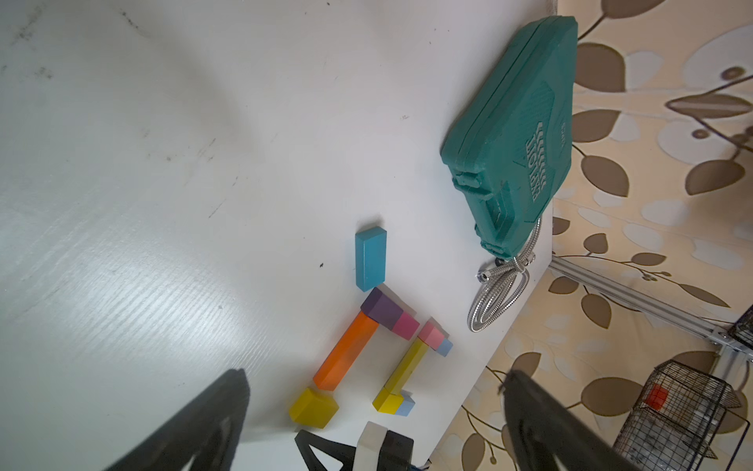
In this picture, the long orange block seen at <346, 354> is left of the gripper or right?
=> left
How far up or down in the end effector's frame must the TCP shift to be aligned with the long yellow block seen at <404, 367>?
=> down 268 mm
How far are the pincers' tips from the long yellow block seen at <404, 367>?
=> 345 mm
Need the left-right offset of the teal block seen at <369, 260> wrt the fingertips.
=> left 6 mm
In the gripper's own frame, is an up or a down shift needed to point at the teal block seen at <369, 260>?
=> down
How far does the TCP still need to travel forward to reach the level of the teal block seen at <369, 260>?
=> 160 mm
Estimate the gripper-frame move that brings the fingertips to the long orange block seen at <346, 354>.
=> left 33 mm; down 157 mm; forward 144 mm
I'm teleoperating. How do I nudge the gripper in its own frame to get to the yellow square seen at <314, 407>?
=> left 68 mm; down 205 mm; forward 117 mm
